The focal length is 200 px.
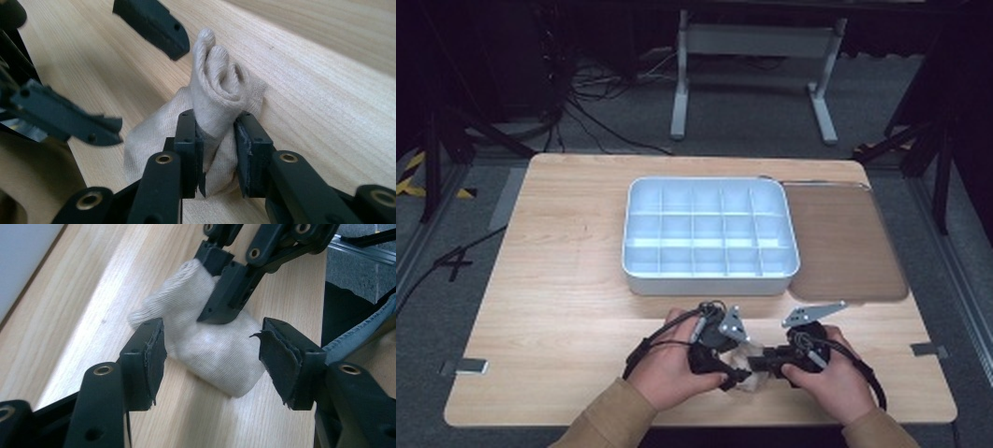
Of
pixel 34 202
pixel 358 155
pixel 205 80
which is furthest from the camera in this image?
pixel 34 202

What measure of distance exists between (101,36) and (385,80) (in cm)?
23.4

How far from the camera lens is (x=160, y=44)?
0.102 meters

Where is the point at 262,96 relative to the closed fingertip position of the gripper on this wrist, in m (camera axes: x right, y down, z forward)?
(0.030, -0.016, 0.009)

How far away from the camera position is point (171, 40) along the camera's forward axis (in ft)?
0.306

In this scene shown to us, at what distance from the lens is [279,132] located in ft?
0.369

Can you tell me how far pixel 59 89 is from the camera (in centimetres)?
20.4

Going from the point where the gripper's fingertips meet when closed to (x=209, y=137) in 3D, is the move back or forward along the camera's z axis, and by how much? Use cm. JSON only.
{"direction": "back", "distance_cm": 3.5}

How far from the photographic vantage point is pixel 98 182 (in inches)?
5.73

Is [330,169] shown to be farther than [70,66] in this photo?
No

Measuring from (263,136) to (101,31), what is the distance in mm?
217

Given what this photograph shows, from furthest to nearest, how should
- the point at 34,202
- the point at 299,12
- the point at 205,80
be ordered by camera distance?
the point at 34,202 → the point at 299,12 → the point at 205,80

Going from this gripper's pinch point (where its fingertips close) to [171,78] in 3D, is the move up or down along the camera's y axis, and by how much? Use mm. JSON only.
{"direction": "up", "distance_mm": 32}

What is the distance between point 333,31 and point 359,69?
30mm

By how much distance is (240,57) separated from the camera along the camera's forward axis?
0.458 feet

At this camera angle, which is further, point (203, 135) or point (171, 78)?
point (171, 78)

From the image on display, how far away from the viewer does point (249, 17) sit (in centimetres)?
14.9

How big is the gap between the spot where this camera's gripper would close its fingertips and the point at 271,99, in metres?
0.039

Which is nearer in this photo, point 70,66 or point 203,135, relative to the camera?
point 203,135

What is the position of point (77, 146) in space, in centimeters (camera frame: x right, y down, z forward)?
(-9.8, 2.8, 16.6)

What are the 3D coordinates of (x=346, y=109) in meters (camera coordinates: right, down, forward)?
(0.077, -0.001, 0.105)

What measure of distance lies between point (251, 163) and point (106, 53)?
185 millimetres

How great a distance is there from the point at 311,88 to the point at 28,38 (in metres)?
0.347

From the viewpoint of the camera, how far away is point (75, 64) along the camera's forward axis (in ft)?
0.691

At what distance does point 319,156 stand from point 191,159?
7.3 cm

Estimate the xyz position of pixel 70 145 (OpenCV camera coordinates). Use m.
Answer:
(-0.106, 0.028, 0.169)

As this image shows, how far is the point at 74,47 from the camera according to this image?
0.224m
